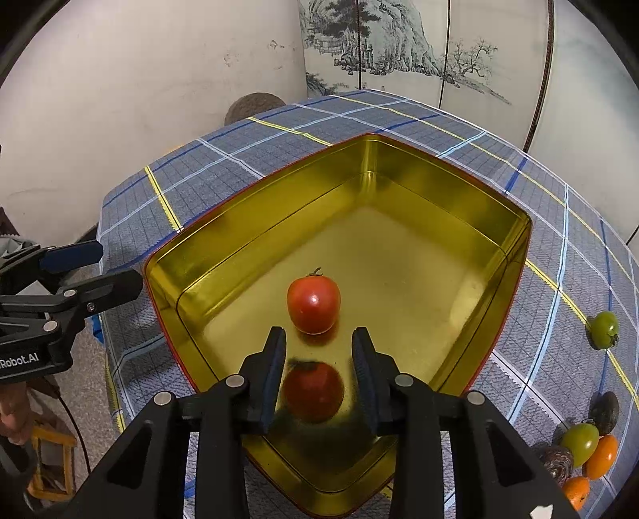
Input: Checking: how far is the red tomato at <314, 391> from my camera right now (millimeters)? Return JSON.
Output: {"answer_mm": 129}
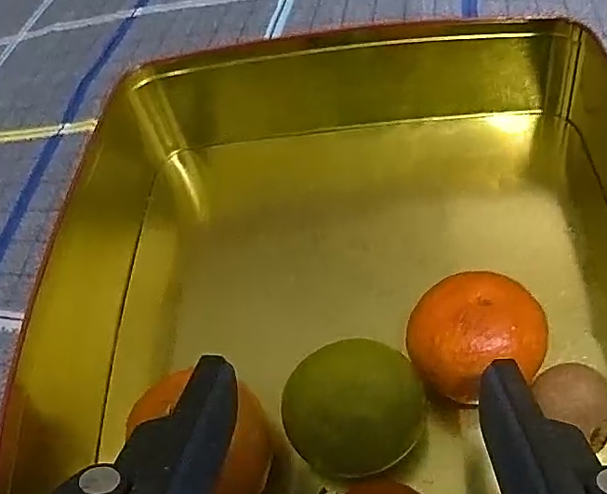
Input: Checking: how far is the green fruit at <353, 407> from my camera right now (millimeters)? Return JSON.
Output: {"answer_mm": 133}
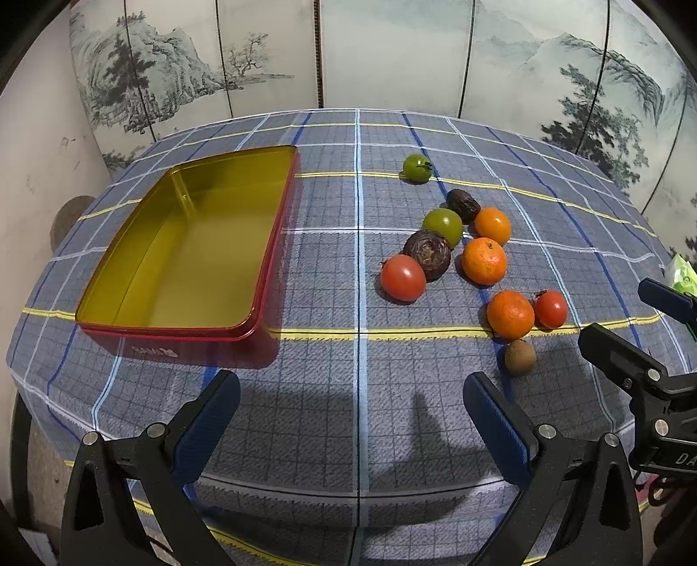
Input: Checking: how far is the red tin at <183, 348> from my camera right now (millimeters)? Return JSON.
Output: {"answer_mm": 144}
